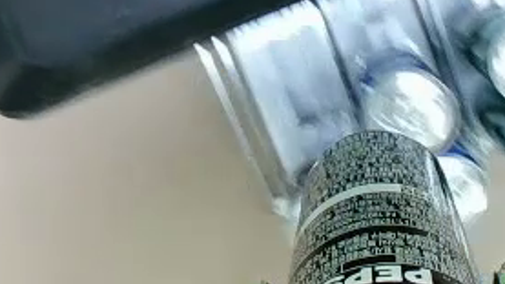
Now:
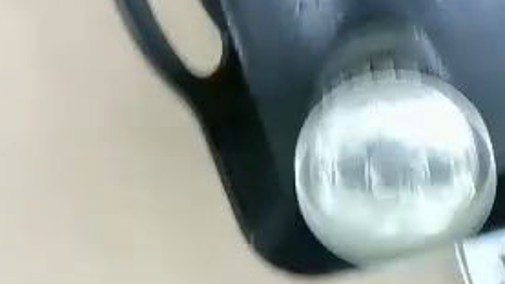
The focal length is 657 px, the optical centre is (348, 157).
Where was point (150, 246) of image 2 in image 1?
out of view
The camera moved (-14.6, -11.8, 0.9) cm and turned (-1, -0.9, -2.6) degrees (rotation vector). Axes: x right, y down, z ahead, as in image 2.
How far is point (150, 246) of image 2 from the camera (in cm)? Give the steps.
In image 1: out of view, so can't triangulate
Estimated depth ≈ 50.7 cm
